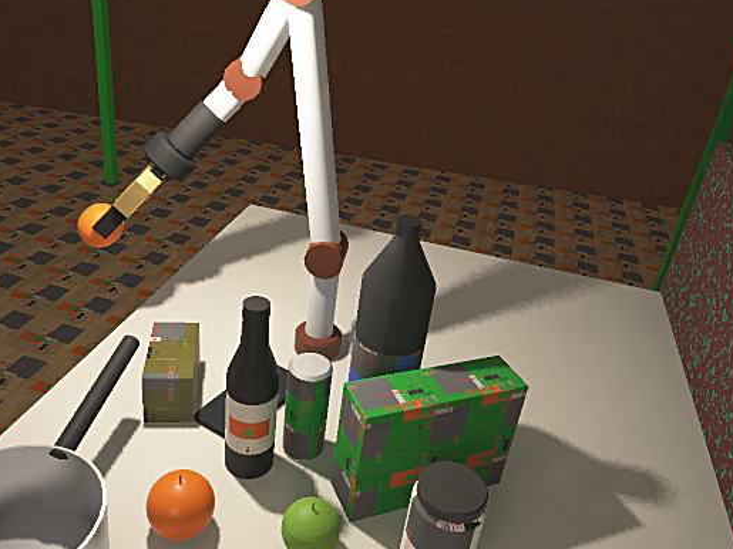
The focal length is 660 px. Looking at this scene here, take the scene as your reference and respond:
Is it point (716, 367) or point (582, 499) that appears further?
point (716, 367)

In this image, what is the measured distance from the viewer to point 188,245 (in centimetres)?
276.0

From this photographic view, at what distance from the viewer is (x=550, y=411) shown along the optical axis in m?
0.972

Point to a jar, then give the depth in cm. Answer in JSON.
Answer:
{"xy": [443, 528], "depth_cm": 63.4}

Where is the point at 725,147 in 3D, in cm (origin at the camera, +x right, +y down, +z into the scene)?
(62.4, -22.2, 117.3)

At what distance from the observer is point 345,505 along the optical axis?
76.2 cm

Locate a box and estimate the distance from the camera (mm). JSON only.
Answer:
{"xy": [422, 430], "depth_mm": 723}

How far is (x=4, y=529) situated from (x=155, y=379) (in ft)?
0.737

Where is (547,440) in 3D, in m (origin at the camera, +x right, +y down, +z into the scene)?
(0.247, 0.227, 0.918)

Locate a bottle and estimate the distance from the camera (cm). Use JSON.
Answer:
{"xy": [393, 306], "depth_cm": 74.6}

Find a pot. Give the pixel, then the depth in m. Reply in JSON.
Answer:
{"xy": [17, 521], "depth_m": 0.692}

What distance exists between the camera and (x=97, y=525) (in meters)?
0.597

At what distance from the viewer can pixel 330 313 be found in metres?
0.983

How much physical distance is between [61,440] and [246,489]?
217 mm

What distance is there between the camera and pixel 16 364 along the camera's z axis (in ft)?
6.480

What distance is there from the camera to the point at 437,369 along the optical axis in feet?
2.514

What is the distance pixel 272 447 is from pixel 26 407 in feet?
4.420

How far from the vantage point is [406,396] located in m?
0.717

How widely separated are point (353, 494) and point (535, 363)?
0.456 m
